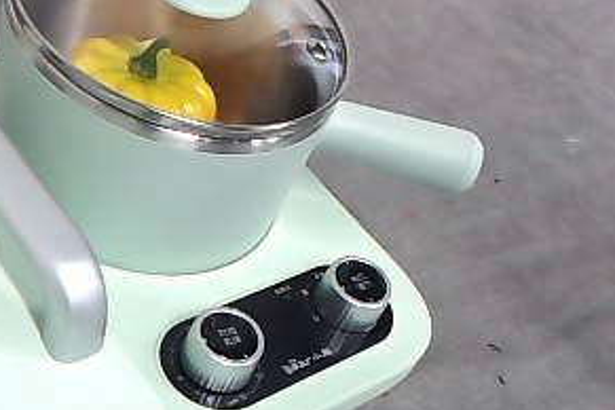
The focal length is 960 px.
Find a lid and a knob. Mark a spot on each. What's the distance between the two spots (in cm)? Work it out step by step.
Lid: pixel (153, 13), depth ≈ 42.1 cm
Knob: pixel (225, 341), depth ≈ 41.6 cm
Gap across the image ≈ 14.7 cm
Depth gap = 42.1 - 41.6 = 0.5 cm
Straight-line distance = √(gap across the image² + depth gap²) = √(14.7² + 0.5²) = 14.7 cm
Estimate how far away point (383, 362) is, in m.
0.457
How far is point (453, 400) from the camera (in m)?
0.533
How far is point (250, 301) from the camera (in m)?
0.451
